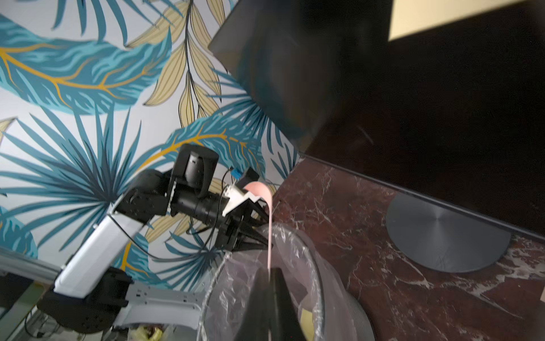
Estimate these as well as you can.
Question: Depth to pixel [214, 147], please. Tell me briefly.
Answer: Measured from the camera, pixel [214, 147] is 75.2 cm away.

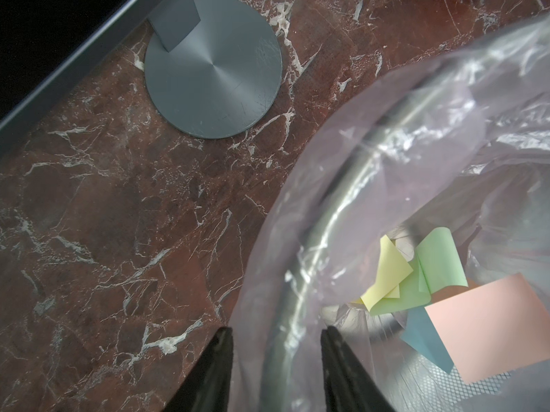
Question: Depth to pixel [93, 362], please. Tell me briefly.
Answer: Measured from the camera, pixel [93, 362] is 32.0 cm away.

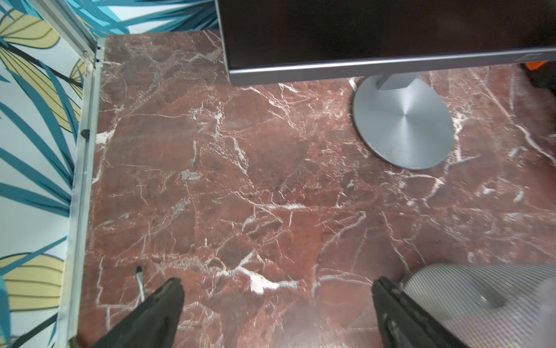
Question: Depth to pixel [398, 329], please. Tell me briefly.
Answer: Measured from the camera, pixel [398, 329] is 7.7 cm away.

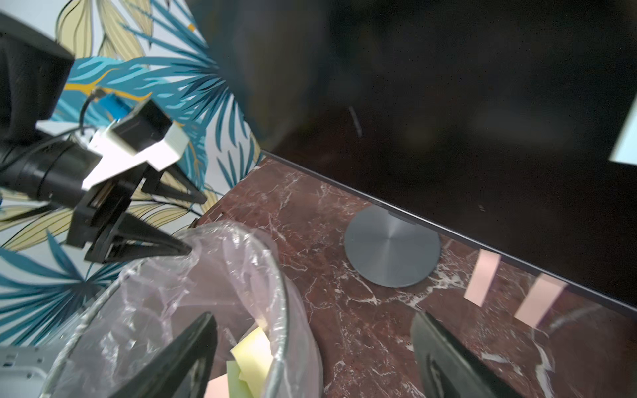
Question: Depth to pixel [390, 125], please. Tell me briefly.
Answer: Measured from the camera, pixel [390, 125] is 24.8 cm away.

